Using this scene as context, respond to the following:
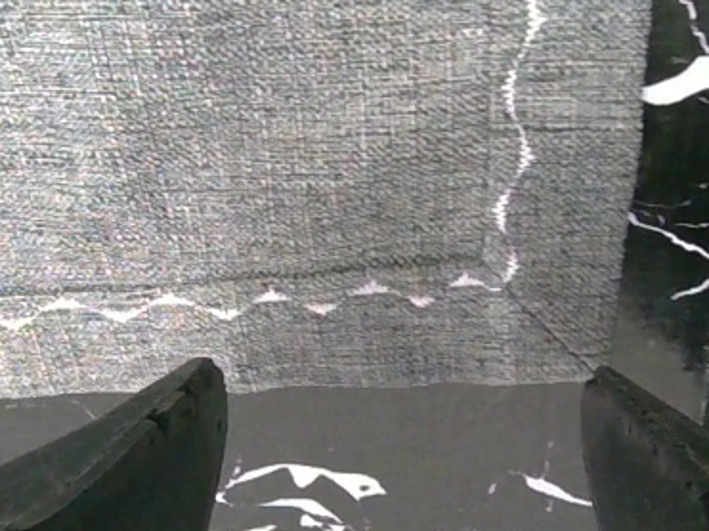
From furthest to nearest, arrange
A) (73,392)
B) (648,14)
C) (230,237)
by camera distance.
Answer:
(73,392) > (230,237) > (648,14)

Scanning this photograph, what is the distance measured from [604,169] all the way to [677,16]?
0.028 m

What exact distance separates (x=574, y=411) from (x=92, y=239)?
104mm

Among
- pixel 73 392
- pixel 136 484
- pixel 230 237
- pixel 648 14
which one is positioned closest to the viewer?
pixel 136 484

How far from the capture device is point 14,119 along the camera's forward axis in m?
0.151

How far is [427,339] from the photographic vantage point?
0.167 meters

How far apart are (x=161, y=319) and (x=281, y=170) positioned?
4.2cm

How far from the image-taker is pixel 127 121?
14.9 cm

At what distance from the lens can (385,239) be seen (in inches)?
6.16

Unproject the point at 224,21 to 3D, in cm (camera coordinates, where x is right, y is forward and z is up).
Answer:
(-2.1, 13.8, 4.0)

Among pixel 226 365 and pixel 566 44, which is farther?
pixel 226 365

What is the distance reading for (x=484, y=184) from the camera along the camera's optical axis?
0.487 ft

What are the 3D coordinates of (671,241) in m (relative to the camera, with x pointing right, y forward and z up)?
(0.059, 0.151, 0.004)

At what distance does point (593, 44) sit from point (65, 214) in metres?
0.101

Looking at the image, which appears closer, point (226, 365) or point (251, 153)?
point (251, 153)

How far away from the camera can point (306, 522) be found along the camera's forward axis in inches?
7.72

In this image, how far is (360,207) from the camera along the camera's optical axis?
15.3 cm

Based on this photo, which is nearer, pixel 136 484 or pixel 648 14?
pixel 136 484

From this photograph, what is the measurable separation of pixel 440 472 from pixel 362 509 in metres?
0.022

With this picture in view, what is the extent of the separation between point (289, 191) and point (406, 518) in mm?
86

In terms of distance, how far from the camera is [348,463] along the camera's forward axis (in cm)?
18.5

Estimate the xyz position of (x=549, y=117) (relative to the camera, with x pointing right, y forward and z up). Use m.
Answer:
(0.034, 0.141, 0.025)

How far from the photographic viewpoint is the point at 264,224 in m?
0.157
